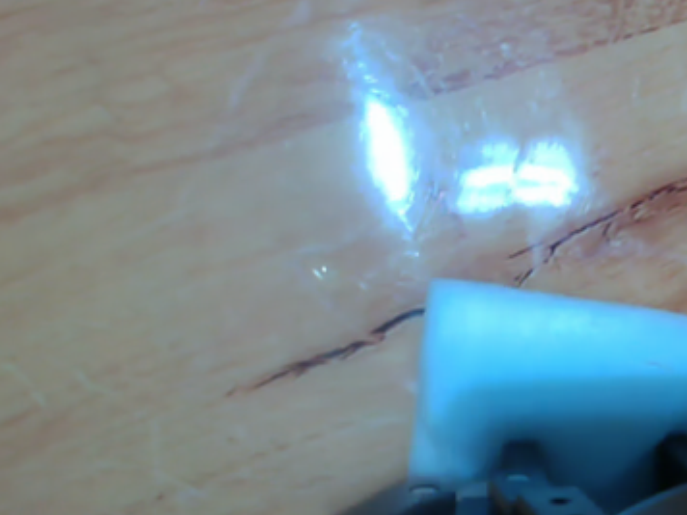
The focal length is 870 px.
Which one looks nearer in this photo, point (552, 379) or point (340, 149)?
point (552, 379)

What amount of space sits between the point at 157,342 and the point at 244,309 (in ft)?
0.08

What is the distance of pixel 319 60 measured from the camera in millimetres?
228

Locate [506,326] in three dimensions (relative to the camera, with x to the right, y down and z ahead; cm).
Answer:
(3.6, 1.6, 19.3)

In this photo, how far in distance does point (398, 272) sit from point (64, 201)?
87 mm

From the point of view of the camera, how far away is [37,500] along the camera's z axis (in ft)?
0.77

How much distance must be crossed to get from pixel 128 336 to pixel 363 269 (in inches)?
2.46

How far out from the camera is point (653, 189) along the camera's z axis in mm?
216

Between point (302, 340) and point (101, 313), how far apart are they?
52 mm

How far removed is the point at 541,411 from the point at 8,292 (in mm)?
140

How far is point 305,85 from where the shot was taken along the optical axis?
0.23m

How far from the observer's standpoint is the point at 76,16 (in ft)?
0.77

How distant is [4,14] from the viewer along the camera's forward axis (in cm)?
23.7

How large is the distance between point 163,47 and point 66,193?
0.148 feet

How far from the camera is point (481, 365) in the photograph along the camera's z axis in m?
0.19

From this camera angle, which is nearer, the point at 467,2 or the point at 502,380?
the point at 502,380

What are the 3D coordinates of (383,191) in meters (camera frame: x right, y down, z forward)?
(0.010, -0.017, 0.225)

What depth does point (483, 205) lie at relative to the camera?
0.728 ft

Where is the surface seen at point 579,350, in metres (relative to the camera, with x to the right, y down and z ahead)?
(0.052, 0.020, 0.187)

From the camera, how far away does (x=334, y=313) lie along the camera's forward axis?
226 mm

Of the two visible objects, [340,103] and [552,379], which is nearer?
[552,379]
